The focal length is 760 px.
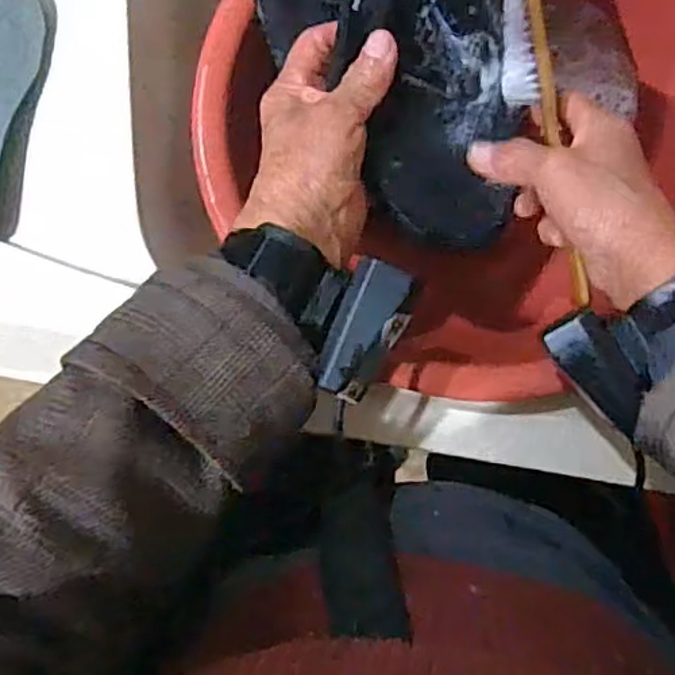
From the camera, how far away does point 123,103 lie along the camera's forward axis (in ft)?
1.477

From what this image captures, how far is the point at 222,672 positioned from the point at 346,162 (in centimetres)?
23.3

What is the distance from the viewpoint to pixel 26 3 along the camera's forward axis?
43.9 centimetres

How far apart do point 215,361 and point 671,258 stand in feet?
0.703

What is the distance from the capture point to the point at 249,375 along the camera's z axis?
1.136 feet

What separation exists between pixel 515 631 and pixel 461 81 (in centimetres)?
28.8

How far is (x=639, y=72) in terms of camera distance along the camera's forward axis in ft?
1.696

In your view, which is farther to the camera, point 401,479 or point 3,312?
point 3,312

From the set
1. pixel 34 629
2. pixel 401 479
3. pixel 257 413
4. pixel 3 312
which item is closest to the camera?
pixel 34 629

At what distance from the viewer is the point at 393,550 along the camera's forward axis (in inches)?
15.05

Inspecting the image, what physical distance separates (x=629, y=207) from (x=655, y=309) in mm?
52

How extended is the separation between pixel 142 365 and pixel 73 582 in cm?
8.2

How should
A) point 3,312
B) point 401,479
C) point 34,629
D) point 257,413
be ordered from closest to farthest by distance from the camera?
point 34,629
point 257,413
point 401,479
point 3,312

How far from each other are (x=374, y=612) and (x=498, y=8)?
320 millimetres

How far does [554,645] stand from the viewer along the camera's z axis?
314mm

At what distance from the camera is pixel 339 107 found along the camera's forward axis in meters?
0.396

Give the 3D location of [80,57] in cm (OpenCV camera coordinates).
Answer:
(-14.9, -16.6, 44.6)

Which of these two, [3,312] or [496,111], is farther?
[3,312]

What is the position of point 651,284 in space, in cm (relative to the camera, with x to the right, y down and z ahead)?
(15.3, -2.6, 35.1)

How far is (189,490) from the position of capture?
1.115 feet

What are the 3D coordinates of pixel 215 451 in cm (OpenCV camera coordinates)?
(-4.9, 4.5, 34.0)

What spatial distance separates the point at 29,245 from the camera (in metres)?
0.478

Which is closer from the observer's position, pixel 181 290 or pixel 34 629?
pixel 34 629
